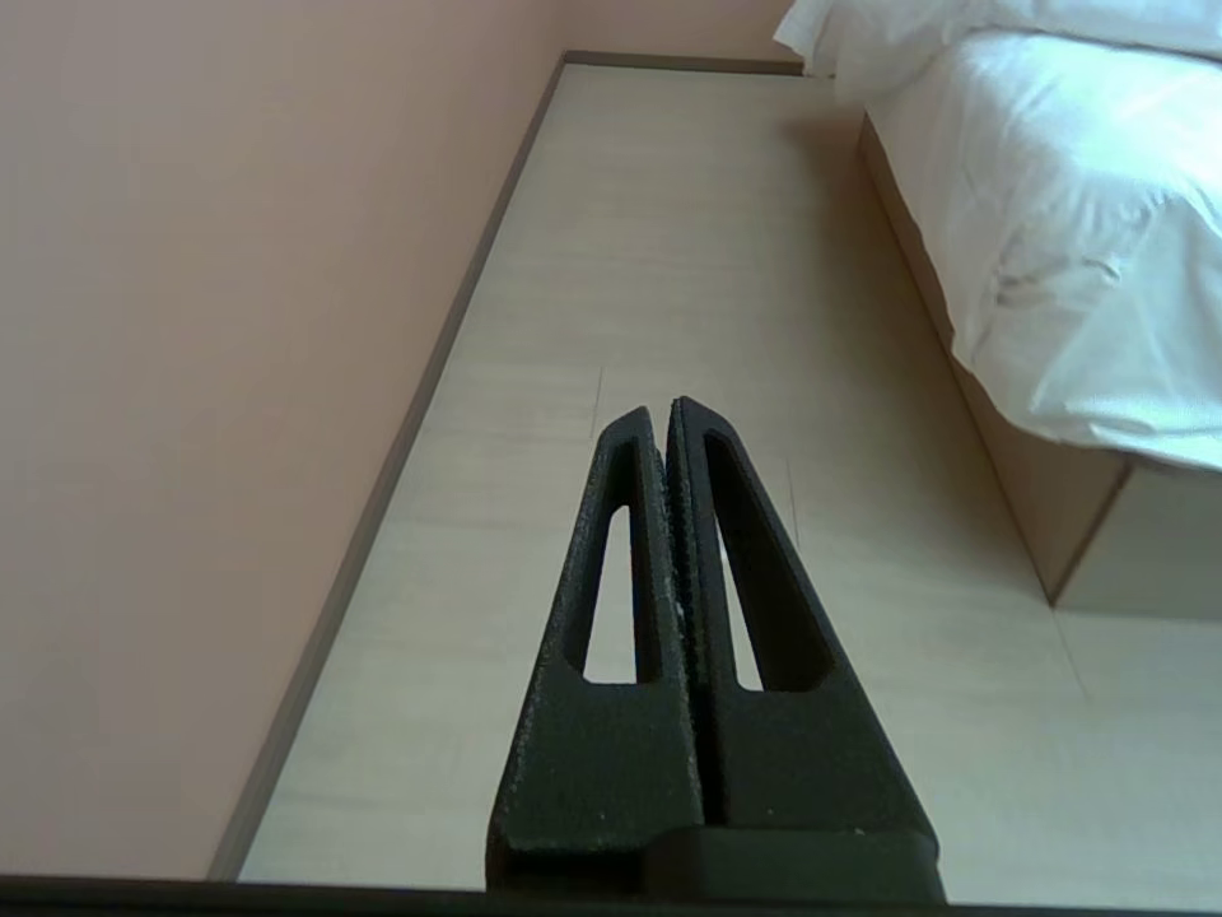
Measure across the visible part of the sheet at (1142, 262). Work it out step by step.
Physical span ≈ 39.9 cm
Edge pixels: (1118, 447), (1171, 53)
Span in the image = √((1171 - 1118)² + (447 - 53)²) = 398 px
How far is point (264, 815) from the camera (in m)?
0.80
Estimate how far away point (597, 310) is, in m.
1.50
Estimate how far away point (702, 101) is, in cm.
239.4
